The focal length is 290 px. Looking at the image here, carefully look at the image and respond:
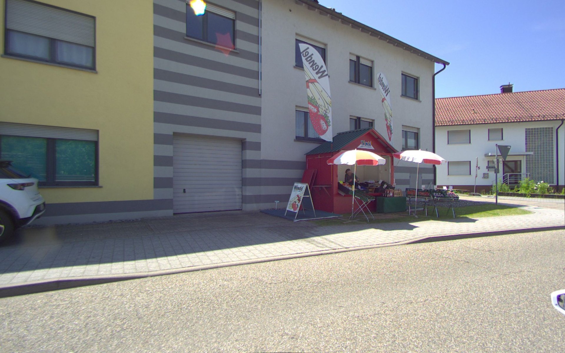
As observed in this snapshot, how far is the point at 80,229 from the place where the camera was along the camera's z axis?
21.3ft

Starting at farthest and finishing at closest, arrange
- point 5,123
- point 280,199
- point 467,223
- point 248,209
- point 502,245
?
point 280,199 > point 248,209 > point 467,223 > point 5,123 > point 502,245

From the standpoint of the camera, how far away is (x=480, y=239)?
22.9ft

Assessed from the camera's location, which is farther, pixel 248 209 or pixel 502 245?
pixel 248 209

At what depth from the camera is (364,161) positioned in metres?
7.99

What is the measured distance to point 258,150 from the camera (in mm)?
10417

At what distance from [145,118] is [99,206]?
2642 mm

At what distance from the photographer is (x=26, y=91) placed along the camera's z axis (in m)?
6.87

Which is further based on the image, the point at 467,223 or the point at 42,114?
the point at 467,223

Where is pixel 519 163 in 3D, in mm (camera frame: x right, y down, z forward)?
(20383, -1219, 25170)

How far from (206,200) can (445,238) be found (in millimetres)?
7051

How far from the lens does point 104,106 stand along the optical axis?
7770mm

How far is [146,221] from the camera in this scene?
7.58m

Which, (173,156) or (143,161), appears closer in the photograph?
(143,161)

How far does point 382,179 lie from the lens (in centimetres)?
1203

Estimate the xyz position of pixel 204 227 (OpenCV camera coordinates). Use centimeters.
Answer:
(-190, 111, 684)

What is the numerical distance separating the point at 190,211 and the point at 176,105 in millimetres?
3215

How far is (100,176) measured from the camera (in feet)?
25.3

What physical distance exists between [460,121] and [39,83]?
28.8 meters

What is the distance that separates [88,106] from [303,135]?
23.7ft

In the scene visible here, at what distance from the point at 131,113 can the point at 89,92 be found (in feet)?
3.53

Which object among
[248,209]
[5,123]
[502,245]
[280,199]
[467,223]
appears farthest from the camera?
[280,199]

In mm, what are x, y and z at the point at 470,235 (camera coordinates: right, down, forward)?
(4635, 1373, 7241)
